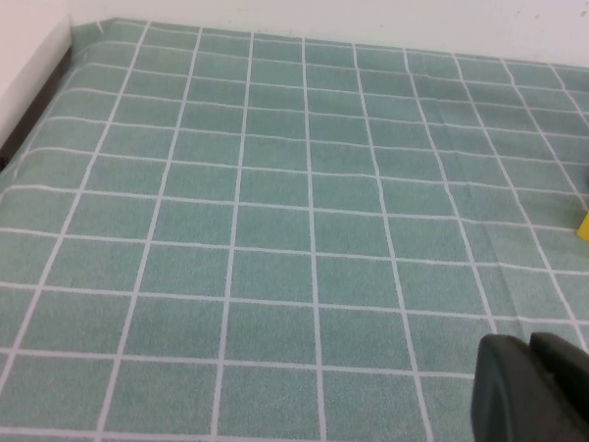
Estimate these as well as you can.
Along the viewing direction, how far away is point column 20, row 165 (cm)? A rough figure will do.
Estimated at 39 centimetres.

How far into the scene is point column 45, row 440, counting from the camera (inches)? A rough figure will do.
About 10 inches from the camera.

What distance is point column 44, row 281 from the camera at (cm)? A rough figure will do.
Roughly 32 centimetres.

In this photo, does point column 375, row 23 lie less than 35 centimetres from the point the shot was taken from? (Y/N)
N

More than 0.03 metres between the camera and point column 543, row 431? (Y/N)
Y

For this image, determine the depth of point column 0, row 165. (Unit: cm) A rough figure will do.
That's 45 centimetres.

